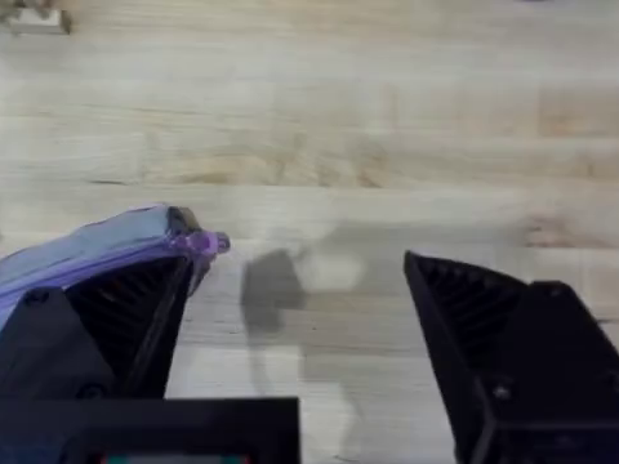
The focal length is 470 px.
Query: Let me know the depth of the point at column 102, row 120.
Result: 0.404 m.
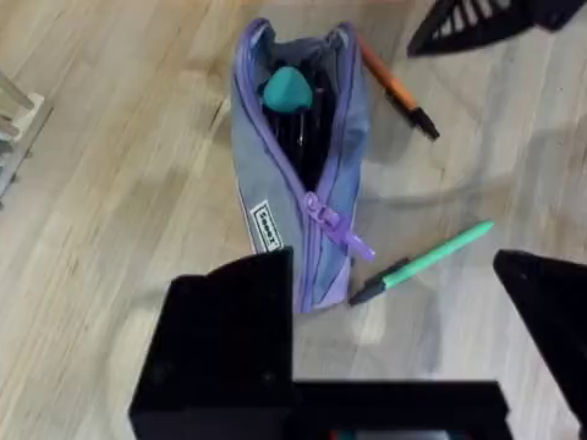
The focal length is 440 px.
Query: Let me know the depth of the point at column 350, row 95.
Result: 0.318 m.
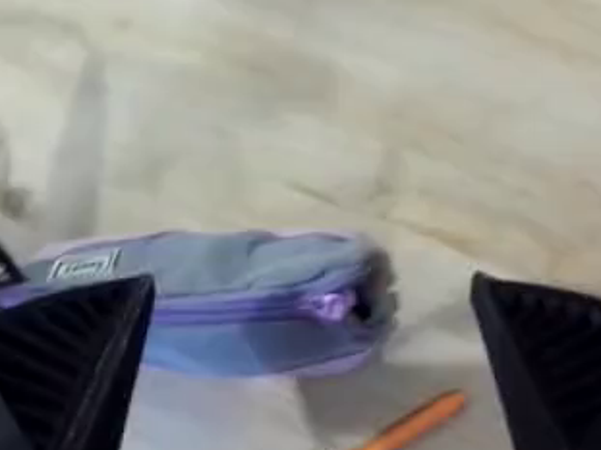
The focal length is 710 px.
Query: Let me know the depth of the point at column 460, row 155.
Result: 0.426 m.
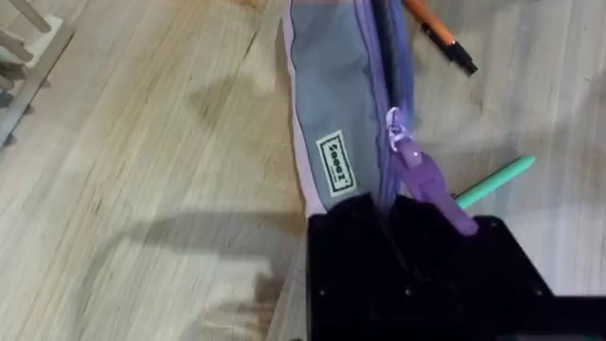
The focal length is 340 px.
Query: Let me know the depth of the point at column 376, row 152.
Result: 0.188 m.
